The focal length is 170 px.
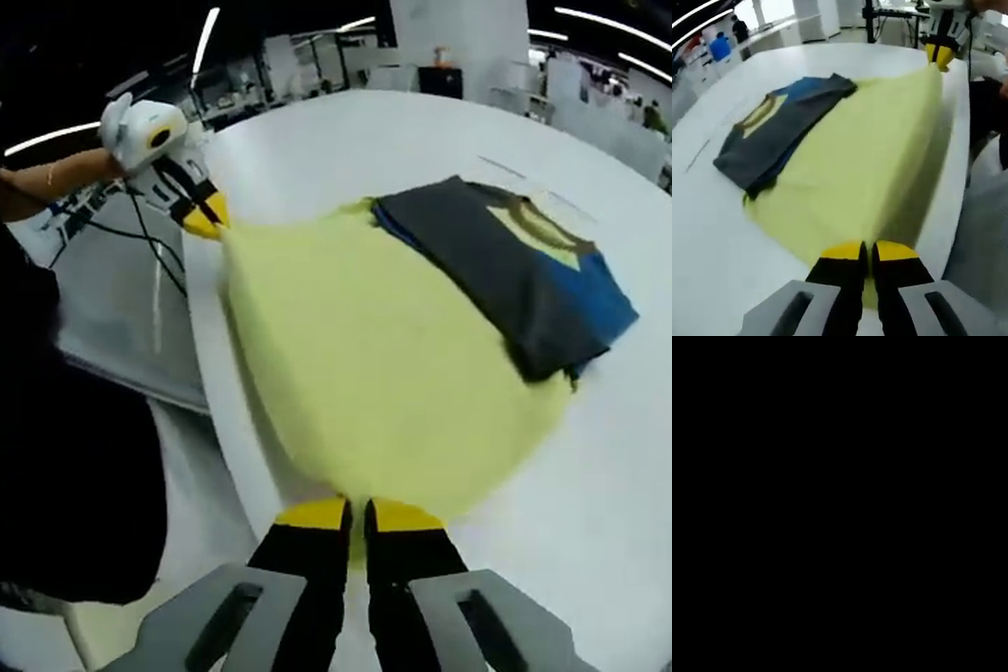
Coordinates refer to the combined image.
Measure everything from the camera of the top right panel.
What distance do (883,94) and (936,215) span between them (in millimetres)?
245

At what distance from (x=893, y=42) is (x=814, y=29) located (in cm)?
240.9

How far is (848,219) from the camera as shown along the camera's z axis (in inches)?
7.58

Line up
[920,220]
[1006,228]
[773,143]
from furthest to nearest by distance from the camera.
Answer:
[773,143], [920,220], [1006,228]

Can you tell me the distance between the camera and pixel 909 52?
455 millimetres

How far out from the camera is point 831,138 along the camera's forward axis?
10.84 inches

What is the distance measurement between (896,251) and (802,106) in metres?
0.321

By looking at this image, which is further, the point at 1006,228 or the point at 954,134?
the point at 954,134

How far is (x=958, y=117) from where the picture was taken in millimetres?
257

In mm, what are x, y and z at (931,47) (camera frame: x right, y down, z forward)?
(148, -209, 215)

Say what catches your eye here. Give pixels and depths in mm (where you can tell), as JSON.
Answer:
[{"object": "round white table", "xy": [680, 220]}, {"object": "yellow cloth", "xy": [860, 159], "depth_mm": 242}]

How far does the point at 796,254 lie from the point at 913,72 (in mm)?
449

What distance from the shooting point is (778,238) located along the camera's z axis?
20.1cm

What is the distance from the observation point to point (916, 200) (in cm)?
19.5

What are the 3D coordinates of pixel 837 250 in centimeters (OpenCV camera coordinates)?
(-0.3, 5.0, 9.8)

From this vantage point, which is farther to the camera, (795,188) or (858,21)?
(858,21)

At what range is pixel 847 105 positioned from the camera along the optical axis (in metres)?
0.321

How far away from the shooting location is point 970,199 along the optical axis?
0.589ft
